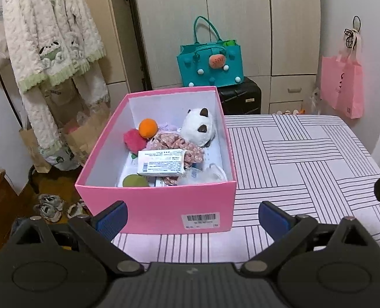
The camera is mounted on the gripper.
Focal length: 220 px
Between the red plush at (133, 139) and the fluffy robe at (51, 46), the one that lies farther from the camera is the fluffy robe.
Relative to the camera, the striped table at (304, 159) sits at a depth of 0.41 m.
The photo places pixel (160, 65) at a depth of 1.11 m.
Of the two, the white panda plush at (198, 126) and the pink bag at (340, 87), the one nearest the camera is the white panda plush.
Looking at the white packet at (162, 162) and the black suitcase at (242, 99), the one further back is the black suitcase.
The camera is separated from the orange ball at (148, 126) by 0.44 m.
